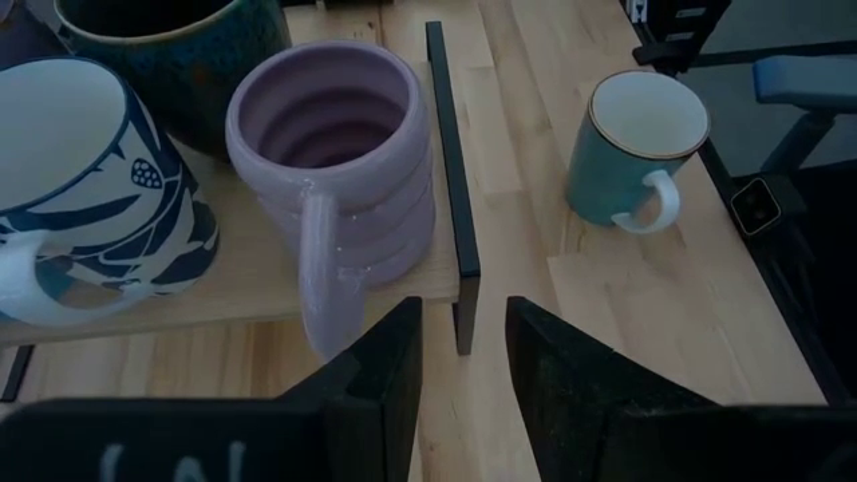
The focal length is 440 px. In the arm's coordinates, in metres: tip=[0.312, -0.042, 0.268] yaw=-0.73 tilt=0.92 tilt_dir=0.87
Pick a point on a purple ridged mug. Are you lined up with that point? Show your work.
Purple ridged mug: pixel (328, 135)
Spot straight below the gripper: (459, 456)
Gap right in the image ≈ -0.068 m
Gap up in the image ≈ 0.131 m
Image right, in the arm's axes = (cos(yaw), sin(yaw)) = (cos(-0.73), sin(-0.73)) = (0.745, -0.667)
Image up, in the arm's axes = (-sin(yaw), cos(yaw)) = (0.667, 0.745)
Move = gap right × image right + gap up × image up = -0.068 × (0.745, -0.667) + 0.131 × (0.667, 0.745) = (0.037, 0.143) m
Goal = tip + move = (0.312, -0.042) + (0.037, 0.143) = (0.349, 0.101) m
Distance to move = √(0.037² + 0.143²) = 0.148 m
Lined up (within 0.02 m)? 0.148 ≥ 0.02, so no
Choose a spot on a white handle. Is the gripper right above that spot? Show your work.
White handle: pixel (656, 180)
Spot straight below the gripper: (459, 456)
Gap right in the image ≈ 0.162 m
Gap up in the image ≈ 0.184 m
Image right, in the arm's axes = (cos(yaw), sin(yaw)) = (cos(-0.73), sin(-0.73)) = (0.745, -0.667)
Image up, in the arm's axes = (-sin(yaw), cos(yaw)) = (0.667, 0.745)
Move = gap right × image right + gap up × image up = 0.162 × (0.745, -0.667) + 0.184 × (0.667, 0.745) = (0.243, 0.029) m
Goal = tip + move = (0.312, -0.042) + (0.243, 0.029) = (0.555, -0.013) m
Distance to move = √(0.243² + 0.029²) = 0.245 m
Lined up (within 0.02 m)? 0.245 ≥ 0.02, so no
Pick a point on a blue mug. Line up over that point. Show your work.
Blue mug: pixel (647, 122)
Spot straight below the gripper: (459, 456)
Gap right in the image ≈ 0.159 m
Gap up in the image ≈ 0.228 m
Image right, in the arm's axes = (cos(yaw), sin(yaw)) = (cos(-0.73), sin(-0.73)) = (0.745, -0.667)
Image up, in the arm's axes = (-sin(yaw), cos(yaw)) = (0.667, 0.745)
Move = gap right × image right + gap up × image up = 0.159 × (0.745, -0.667) + 0.228 × (0.667, 0.745) = (0.271, 0.064) m
Goal = tip + move = (0.312, -0.042) + (0.271, 0.064) = (0.583, 0.022) m
Distance to move = √(0.271² + 0.064²) = 0.278 m
Lined up already (within 0.02 m)? 0.278 ≥ 0.02, so no
